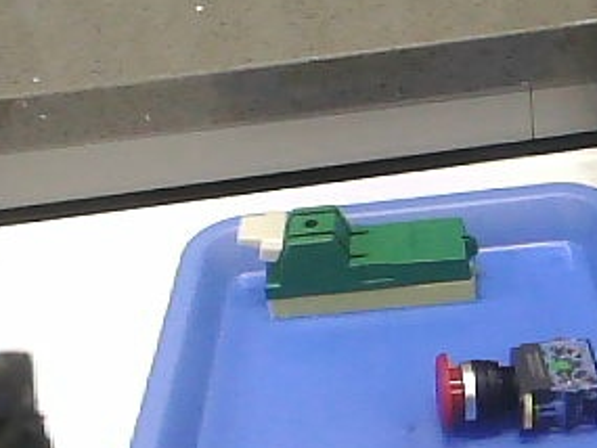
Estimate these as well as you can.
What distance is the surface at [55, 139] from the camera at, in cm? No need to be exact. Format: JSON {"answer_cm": 70}
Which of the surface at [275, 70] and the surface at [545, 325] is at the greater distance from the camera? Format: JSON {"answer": "surface at [275, 70]"}
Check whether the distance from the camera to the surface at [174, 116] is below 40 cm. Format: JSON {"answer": false}
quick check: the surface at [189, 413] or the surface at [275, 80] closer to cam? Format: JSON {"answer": "surface at [189, 413]"}
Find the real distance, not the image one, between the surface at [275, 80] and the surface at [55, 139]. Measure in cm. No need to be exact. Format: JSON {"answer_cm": 16}
